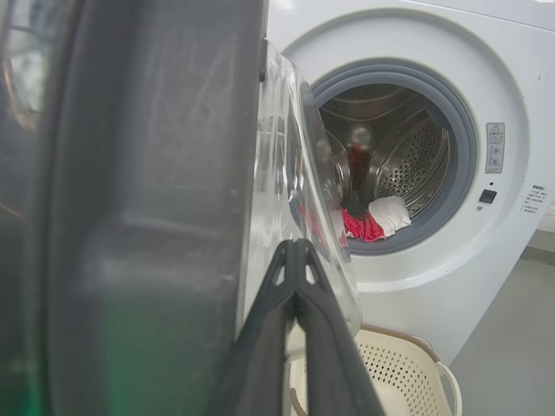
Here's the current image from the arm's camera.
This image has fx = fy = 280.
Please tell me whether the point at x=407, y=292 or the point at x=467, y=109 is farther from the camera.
the point at x=407, y=292
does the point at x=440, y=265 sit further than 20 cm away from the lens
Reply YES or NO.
YES
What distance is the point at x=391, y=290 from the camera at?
53.5 cm
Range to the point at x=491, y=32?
33.2 cm
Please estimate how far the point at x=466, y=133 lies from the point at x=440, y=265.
24.5 cm
